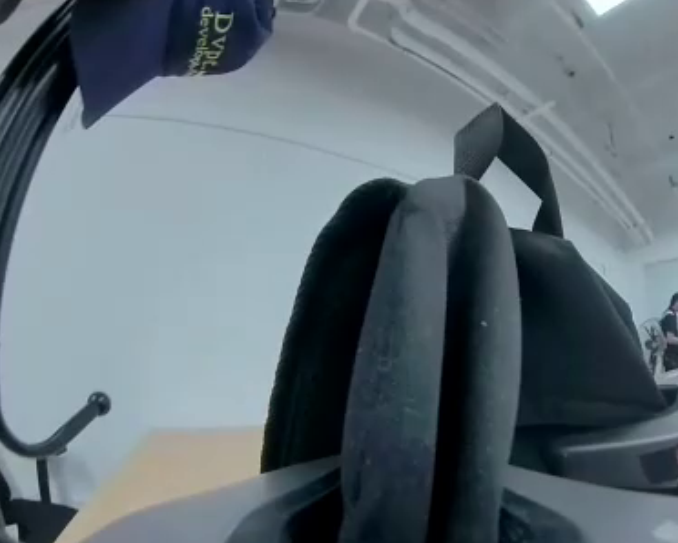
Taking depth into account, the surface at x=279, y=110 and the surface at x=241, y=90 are 0.24 metres apart.
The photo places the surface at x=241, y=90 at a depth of 1.39 metres.
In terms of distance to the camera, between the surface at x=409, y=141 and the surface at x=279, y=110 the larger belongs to the surface at x=409, y=141.
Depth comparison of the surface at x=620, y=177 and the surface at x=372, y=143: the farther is the surface at x=620, y=177.
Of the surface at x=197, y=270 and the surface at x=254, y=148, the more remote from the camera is the surface at x=254, y=148.
